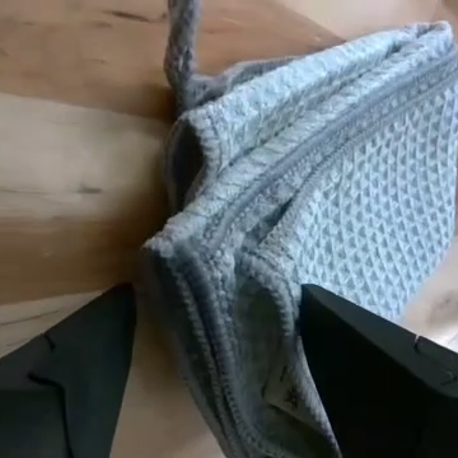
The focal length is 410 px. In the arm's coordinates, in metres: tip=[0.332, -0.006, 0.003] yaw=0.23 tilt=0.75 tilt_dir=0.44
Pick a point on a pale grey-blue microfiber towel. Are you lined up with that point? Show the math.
Pale grey-blue microfiber towel: pixel (312, 146)
Going straight down, the gripper lands at: (224, 305)
Offset right in the picture: about 0.036 m
Offset up in the picture: about 0.042 m
Picture right, in the arm's axes = (cos(yaw), sin(yaw)) = (cos(0.23), sin(0.23)) = (0.974, 0.228)
Picture up, in the arm's axes = (-sin(yaw), cos(yaw)) = (-0.228, 0.974)
Move = offset right * picture right + offset up * picture up = 0.036 * (0.974, 0.228) + 0.042 * (-0.228, 0.974) = (0.025, 0.049) m
Target = tip + move = (0.332, -0.006) + (0.025, 0.049) = (0.357, 0.043) m
Length of the move = sqrt(0.025^2 + 0.049^2) = 0.055 m
Lined up (within 0.02 m)? 0.055 >= 0.02, so no
